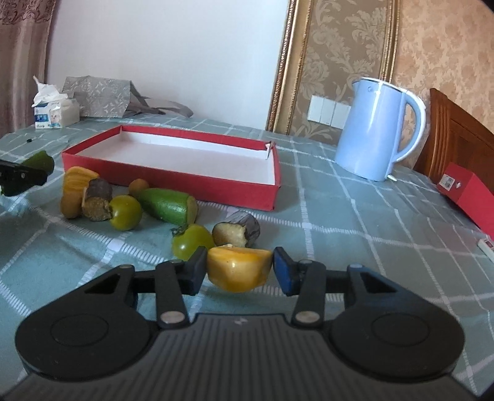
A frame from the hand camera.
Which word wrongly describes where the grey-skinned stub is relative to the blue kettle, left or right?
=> right
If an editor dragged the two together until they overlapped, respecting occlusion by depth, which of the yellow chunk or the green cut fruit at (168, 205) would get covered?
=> the green cut fruit
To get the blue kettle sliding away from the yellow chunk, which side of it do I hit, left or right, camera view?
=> left
